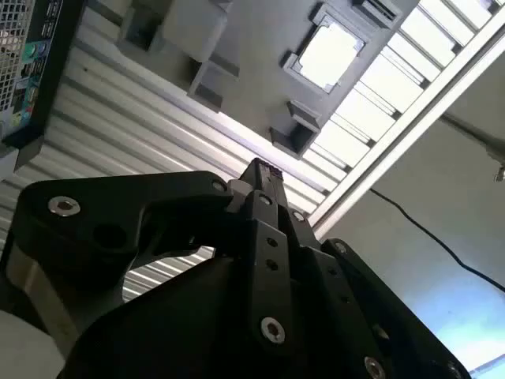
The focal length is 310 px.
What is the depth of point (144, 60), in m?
0.300
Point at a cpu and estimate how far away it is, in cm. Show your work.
Pixel: (327, 54)
Opposite edges: (309, 43), (346, 68)
Apparent size = √((346 − 309)² + (68 − 43)²) = 45 px
Physical size ≈ 4.2 cm
Depth = focal length × physical size / apparent size = 310 × 4.2 / 45 = 28.9 cm
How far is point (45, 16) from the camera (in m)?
0.251
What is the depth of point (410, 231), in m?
1.505
